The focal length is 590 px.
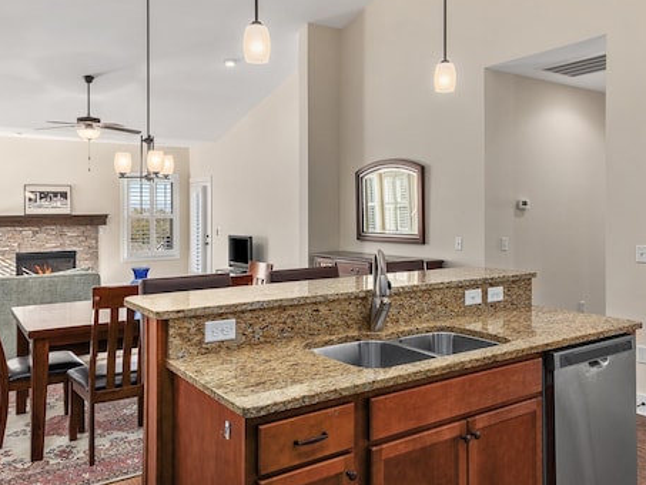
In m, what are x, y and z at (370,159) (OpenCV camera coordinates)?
(0.50, -0.88, 6.19)

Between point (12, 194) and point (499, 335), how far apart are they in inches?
372

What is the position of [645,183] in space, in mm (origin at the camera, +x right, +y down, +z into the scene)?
(2169, -399, 3909)

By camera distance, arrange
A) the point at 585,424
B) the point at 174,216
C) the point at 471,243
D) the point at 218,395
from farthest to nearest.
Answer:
1. the point at 174,216
2. the point at 471,243
3. the point at 585,424
4. the point at 218,395

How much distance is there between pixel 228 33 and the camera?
20.0 feet

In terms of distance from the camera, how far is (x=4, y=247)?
384 inches

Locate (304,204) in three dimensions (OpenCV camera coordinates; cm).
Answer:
(-20, -42, 649)

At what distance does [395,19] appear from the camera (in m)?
5.79

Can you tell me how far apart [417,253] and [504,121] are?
4.86 feet

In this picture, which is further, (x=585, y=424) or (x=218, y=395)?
(x=585, y=424)

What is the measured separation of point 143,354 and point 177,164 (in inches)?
360

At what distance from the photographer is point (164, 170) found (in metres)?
5.86

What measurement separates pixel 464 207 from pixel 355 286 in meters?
2.82

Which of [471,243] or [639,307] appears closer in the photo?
[639,307]

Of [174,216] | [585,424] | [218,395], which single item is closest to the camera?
[218,395]

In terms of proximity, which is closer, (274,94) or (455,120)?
(455,120)

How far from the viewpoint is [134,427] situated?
3.78 metres

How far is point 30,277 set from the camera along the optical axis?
16.8ft

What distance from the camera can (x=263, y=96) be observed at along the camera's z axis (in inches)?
320

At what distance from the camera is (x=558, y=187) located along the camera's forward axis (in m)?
5.48

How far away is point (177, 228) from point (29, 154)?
282cm

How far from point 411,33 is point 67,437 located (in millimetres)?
4433

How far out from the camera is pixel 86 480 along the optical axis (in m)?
3.08
